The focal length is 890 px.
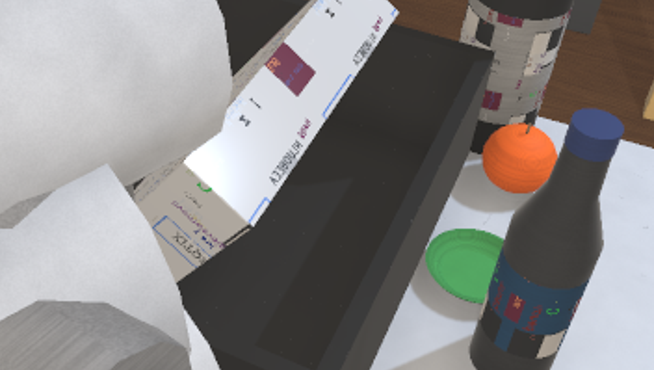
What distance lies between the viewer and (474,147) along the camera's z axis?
0.886 m

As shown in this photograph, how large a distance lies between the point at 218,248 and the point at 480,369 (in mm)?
237

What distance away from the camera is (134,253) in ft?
0.882

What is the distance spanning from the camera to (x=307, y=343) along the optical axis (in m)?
0.696

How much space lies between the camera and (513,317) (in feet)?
2.104

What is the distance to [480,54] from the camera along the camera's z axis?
0.801 m

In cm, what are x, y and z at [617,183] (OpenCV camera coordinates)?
(27.1, -0.3, 87.7)

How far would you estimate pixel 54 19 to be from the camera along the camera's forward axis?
249mm

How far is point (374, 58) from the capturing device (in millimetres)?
843

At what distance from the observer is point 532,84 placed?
2.744ft

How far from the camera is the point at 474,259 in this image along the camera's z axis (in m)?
0.779

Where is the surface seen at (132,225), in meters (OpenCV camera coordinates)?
(-0.060, 0.013, 0.270)

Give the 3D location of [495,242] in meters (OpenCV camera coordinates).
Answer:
(0.141, 0.048, 0.784)
